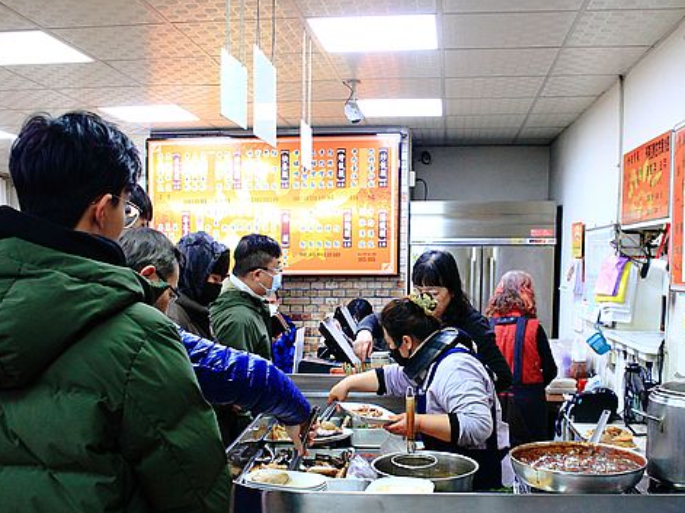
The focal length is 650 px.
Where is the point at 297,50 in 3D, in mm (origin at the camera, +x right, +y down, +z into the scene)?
(-264, -1288, 4278)

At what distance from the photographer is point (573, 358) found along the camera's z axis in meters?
5.30

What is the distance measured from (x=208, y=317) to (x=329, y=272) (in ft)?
10.5

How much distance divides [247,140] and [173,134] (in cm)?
80

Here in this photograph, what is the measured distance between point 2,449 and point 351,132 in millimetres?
5465

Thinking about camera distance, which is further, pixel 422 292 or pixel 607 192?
pixel 607 192

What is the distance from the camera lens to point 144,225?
251 centimetres

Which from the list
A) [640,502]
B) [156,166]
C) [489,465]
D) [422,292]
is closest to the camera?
[640,502]

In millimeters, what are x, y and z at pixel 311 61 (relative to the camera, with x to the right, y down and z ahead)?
(-183, -1277, 4475)

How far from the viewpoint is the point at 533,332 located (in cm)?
411

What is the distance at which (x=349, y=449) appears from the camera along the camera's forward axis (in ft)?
7.87

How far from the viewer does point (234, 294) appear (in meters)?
3.19

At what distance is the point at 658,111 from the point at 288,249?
144 inches

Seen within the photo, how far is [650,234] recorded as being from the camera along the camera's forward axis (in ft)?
11.6

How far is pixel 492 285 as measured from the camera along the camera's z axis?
6490mm

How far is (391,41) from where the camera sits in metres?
4.00

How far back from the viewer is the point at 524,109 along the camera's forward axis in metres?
5.61

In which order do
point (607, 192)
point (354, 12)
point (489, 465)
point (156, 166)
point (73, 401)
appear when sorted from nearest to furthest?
1. point (73, 401)
2. point (489, 465)
3. point (354, 12)
4. point (607, 192)
5. point (156, 166)

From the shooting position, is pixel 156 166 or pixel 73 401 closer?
pixel 73 401

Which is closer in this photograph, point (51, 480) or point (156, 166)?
point (51, 480)

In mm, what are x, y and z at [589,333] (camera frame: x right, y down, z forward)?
(1938, 601, 4885)

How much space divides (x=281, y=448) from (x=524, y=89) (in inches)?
143

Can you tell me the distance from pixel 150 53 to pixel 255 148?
2.10m
